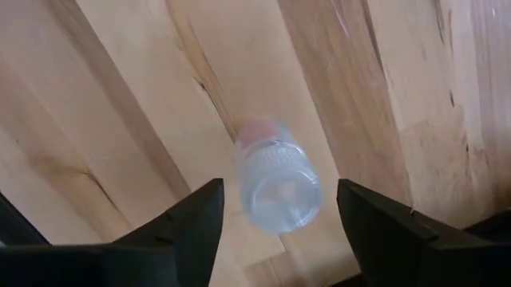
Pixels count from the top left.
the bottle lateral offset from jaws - left 3 mm
